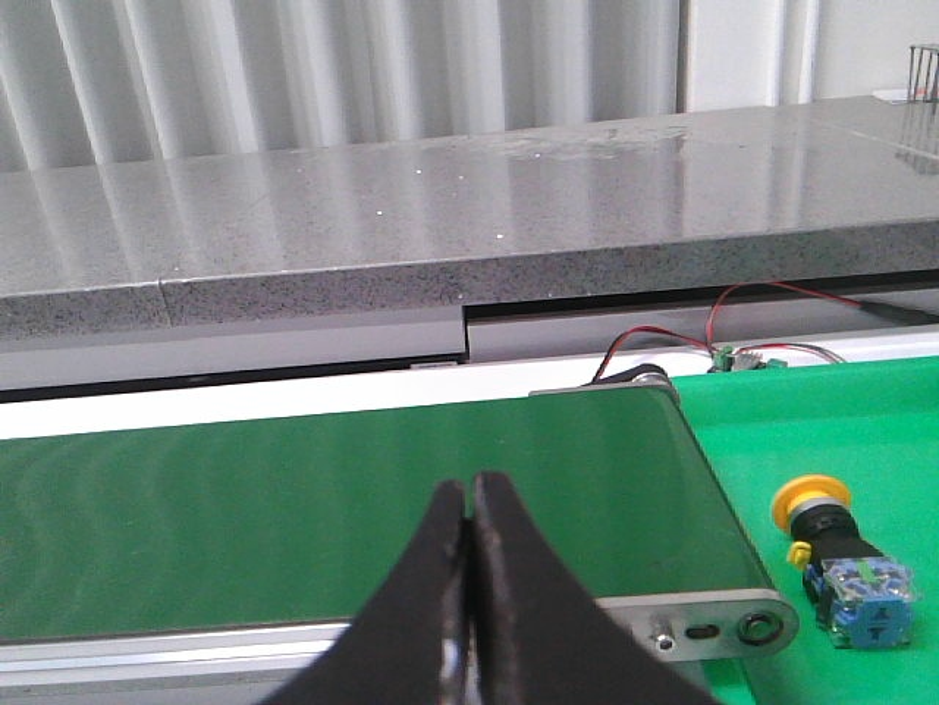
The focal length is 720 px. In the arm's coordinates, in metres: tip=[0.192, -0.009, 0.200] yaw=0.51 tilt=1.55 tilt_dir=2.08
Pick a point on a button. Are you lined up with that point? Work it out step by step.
Button: pixel (837, 554)
Going straight down, the gripper lands: below the image
Gap right in the image ≈ 0.144 m
Gap up in the image ≈ 0.167 m
Image right, in the arm's axes = (cos(yaw), sin(yaw)) = (cos(0.51), sin(0.51)) = (0.873, 0.488)
Image up, in the arm's axes = (-sin(yaw), cos(yaw)) = (-0.488, 0.873)
Move = gap right * image right + gap up * image up = 0.144 * (0.873, 0.488) + 0.167 * (-0.488, 0.873) = (0.044, 0.216) m
Target = tip + move = (0.192, -0.009) + (0.044, 0.216) = (0.236, 0.207) m
Length of the move = sqrt(0.044^2 + 0.216^2) = 0.220 m
Lined up (within 0.02 m)? 0.220 >= 0.02, so no
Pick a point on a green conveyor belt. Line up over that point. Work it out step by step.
Green conveyor belt: pixel (336, 498)
Going straight down, the gripper lands: below the image
Gap right in the image ≈ -0.075 m
Gap up in the image ≈ 0.179 m
Image right, in the arm's axes = (cos(yaw), sin(yaw)) = (cos(0.51), sin(0.51)) = (0.873, 0.488)
Image up, in the arm's axes = (-sin(yaw), cos(yaw)) = (-0.488, 0.873)
Move = gap right * image right + gap up * image up = -0.075 * (0.873, 0.488) + 0.179 * (-0.488, 0.873) = (-0.153, 0.120) m
Target = tip + move = (0.192, -0.009) + (-0.153, 0.120) = (0.039, 0.111) m
Length of the move = sqrt((-0.153)^2 + 0.120^2) = 0.194 m
Lined up before moving (within 0.02 m)? 0.194 >= 0.02, so no
